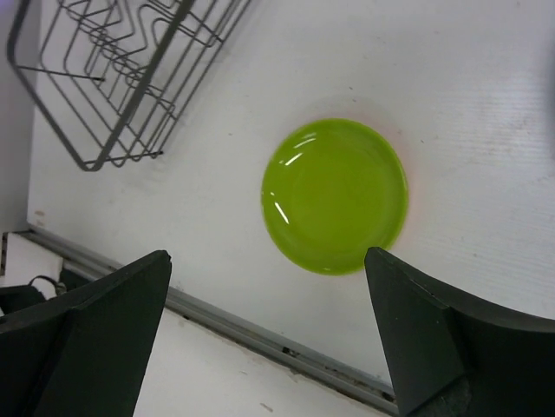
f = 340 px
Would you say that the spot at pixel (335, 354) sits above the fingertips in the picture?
no
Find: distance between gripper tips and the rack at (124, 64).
43.6 cm
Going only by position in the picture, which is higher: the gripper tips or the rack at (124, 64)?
the rack at (124, 64)
